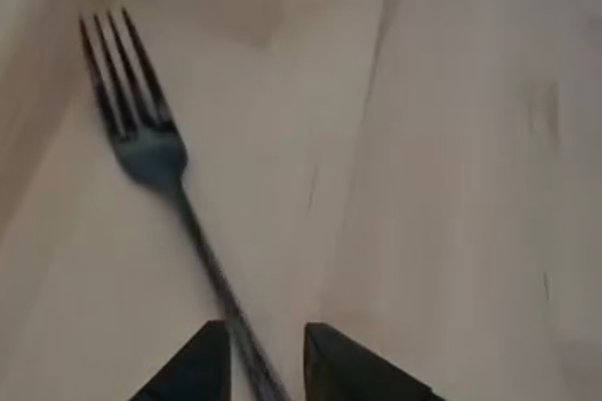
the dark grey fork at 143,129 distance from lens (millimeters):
203
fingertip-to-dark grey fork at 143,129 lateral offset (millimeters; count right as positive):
-42
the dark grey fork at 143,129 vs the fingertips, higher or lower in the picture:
higher
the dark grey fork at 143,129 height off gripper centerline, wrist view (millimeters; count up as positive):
+30
